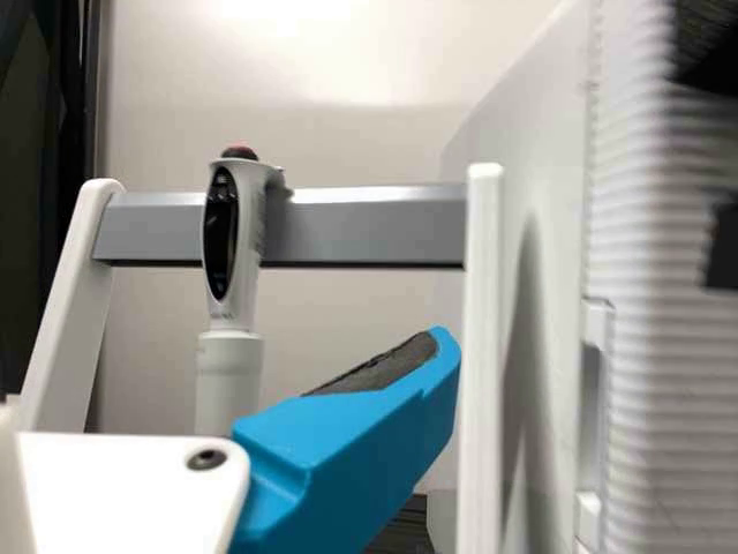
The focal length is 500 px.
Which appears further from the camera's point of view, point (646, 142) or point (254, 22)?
point (254, 22)

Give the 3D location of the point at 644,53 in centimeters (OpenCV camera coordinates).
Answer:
(11.1, -9.1, 20.6)

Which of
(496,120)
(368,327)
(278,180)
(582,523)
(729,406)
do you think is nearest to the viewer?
(729,406)

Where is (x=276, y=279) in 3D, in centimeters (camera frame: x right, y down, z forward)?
(-18.6, 0.4, 100.8)

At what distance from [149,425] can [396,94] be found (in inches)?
32.85

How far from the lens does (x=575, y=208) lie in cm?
24.9

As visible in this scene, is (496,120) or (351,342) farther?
(351,342)

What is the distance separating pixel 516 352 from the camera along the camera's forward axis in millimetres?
318

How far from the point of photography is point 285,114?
1.043 meters

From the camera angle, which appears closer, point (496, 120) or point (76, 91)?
point (496, 120)

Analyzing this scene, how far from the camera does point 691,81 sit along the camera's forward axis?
176 mm

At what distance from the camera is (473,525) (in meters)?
0.238

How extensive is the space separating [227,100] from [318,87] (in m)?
0.202

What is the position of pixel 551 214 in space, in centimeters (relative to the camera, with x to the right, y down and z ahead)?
(10.0, -3.5, 27.6)

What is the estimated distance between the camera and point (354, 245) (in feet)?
0.994

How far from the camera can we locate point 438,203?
296mm

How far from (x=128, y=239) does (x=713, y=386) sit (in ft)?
1.098

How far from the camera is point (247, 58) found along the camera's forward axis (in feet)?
3.498

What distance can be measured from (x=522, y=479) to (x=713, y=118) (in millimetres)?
213

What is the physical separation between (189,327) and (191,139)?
1.317 feet

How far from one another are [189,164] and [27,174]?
0.965 feet

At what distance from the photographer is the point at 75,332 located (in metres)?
0.328

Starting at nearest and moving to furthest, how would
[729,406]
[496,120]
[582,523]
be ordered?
[729,406] → [582,523] → [496,120]
